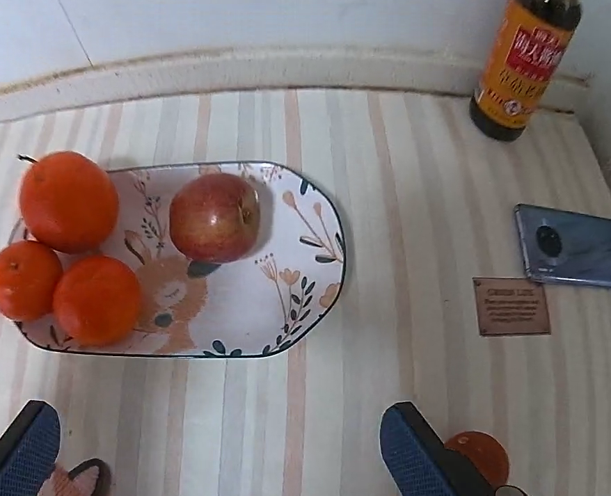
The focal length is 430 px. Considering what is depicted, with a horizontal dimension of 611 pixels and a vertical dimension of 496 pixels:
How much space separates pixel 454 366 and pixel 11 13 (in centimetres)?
49.4

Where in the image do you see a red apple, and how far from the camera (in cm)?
(215,217), 28.2 cm

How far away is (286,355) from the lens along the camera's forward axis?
30.8cm

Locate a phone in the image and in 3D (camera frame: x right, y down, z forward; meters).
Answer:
[577, 246], at (0.264, -0.008, 0.355)

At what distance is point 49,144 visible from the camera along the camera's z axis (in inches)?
15.33

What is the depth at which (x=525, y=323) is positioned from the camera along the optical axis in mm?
328

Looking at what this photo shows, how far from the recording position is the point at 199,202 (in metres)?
0.284

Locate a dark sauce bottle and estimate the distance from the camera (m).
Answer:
(532, 30), 0.287 m

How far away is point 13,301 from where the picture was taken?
25.6cm

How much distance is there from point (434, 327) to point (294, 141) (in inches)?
8.05

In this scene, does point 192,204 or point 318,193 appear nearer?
point 192,204

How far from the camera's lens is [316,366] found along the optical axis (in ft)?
1.003

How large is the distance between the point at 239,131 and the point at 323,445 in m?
0.284

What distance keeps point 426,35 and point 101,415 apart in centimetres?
44.5

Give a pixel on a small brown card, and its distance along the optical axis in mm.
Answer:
(512, 307), 333 mm

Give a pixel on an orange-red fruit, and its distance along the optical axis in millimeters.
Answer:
[483, 451], 241 millimeters

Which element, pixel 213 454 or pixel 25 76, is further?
pixel 25 76

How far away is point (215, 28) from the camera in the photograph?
0.362 m

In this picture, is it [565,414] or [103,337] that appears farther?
[565,414]

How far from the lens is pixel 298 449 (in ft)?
0.916

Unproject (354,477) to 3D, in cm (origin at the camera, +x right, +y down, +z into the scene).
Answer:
(4.1, 15.9, 27.2)

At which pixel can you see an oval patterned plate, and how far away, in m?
(291, 295), 0.318 m

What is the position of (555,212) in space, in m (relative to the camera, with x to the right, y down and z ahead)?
(0.246, -0.039, 0.368)
